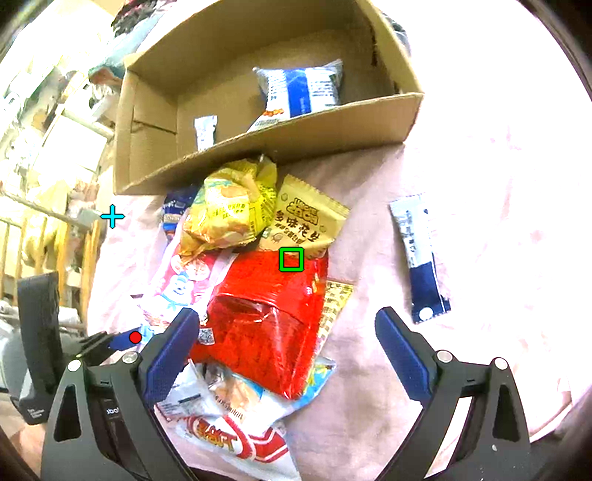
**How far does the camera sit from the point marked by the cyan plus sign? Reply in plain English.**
Looks like 352 millimetres.

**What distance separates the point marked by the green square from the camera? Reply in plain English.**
Roughly 154 millimetres from the viewpoint.

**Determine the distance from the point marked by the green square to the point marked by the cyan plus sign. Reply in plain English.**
Estimated: 405 millimetres.

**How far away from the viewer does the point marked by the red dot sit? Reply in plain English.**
I'd say 191 millimetres.

